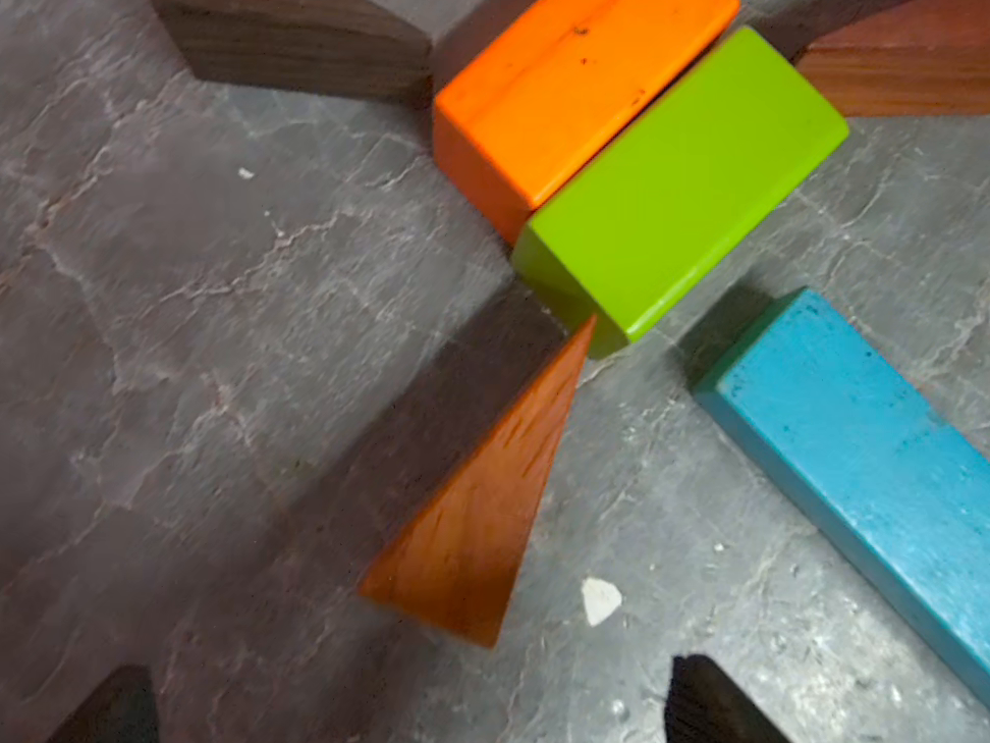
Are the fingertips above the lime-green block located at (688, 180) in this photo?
Nope.
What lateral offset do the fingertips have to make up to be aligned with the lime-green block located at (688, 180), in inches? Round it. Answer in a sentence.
To line the gripper up with the lime-green block located at (688, 180), it needs to move 2 inches right.
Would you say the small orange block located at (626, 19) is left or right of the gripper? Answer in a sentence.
To line up with the small orange block located at (626, 19), the gripper must shift right.
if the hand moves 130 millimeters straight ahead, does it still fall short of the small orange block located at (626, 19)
nope
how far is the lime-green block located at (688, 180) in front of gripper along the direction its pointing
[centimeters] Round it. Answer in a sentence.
In the pointing direction, the distance still to close between the jaws and the lime-green block located at (688, 180) is 7 centimeters.
